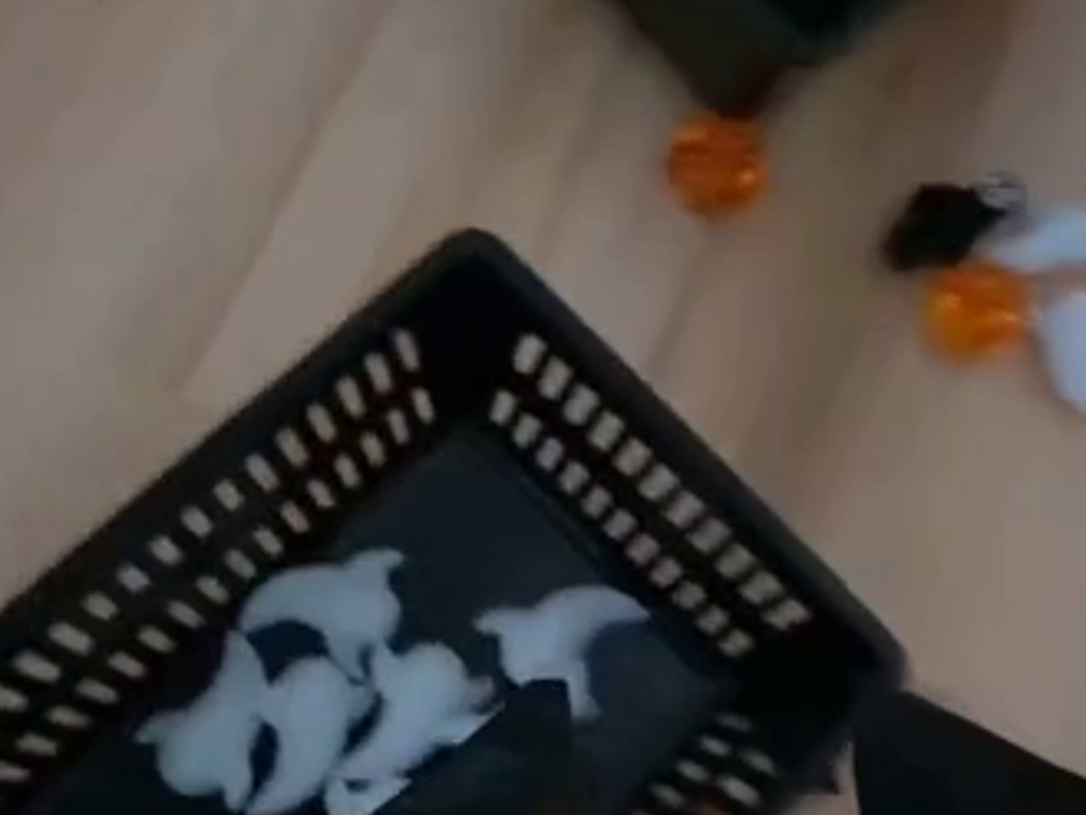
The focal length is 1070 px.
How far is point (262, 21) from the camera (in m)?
0.244
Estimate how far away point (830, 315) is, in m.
0.259
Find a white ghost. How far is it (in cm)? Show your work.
Position in the image: (341, 598)
Opposite edges: (277, 574), (397, 621)
Apparent size = sqrt((397 - 277)^2 + (621 - 574)^2) = 129 px
Actual size: about 2.6 cm
Distance from the camera = focal length * actual size / apparent size = 1070 * 2.6 / 129 = 21.6 cm
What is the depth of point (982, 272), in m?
0.261
